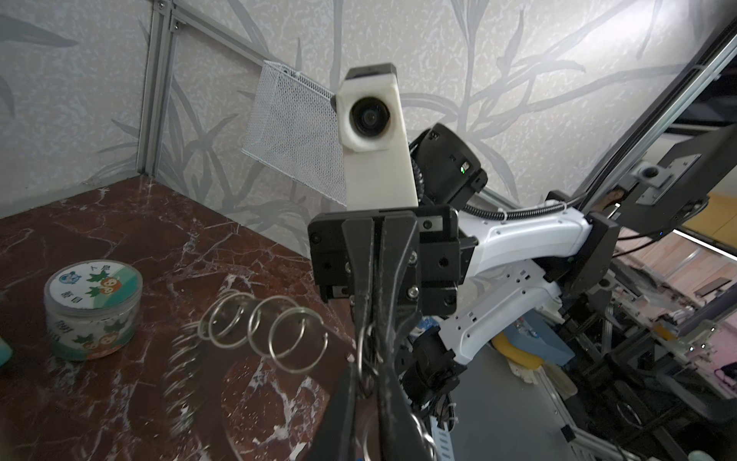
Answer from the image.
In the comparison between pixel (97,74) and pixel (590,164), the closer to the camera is pixel (97,74).
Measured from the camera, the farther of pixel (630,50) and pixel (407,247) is pixel (630,50).
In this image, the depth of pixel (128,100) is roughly 0.57 m.
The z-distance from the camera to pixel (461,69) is 0.57 m.
